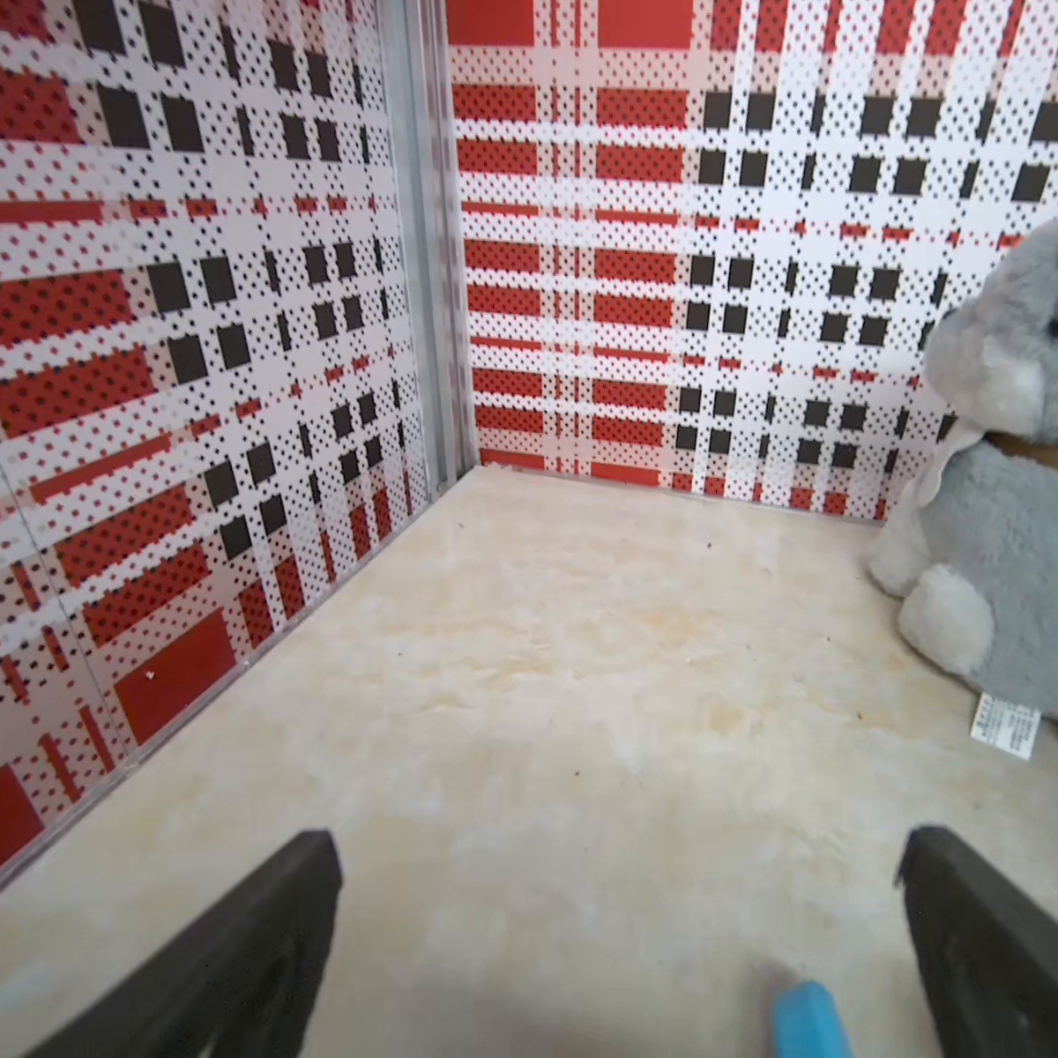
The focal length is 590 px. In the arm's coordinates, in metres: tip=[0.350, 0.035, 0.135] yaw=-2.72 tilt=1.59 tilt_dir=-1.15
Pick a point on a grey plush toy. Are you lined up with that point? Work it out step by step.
Grey plush toy: pixel (1035, 541)
Spot straight below the gripper: below the picture
Error right in the picture ≈ 0.204 m
Error up in the picture ≈ 0.191 m
Picture right, in the arm's axes = (cos(yaw), sin(yaw)) = (cos(-2.72), sin(-2.72)) = (-0.912, -0.409)
Picture up, in the arm's axes = (-sin(yaw), cos(yaw)) = (0.409, -0.912)
Move = error right × picture right + error up × picture up = 0.204 × (-0.912, -0.409) + 0.191 × (0.409, -0.912) = (-0.108, -0.258) m
Target = tip + move = (0.350, 0.035) + (-0.108, -0.258) = (0.242, -0.223) m
Distance to move = √((-0.108)² + (-0.258)²) = 0.280 m
Lined up (within 0.02 m)? 0.280 ≥ 0.02, so no
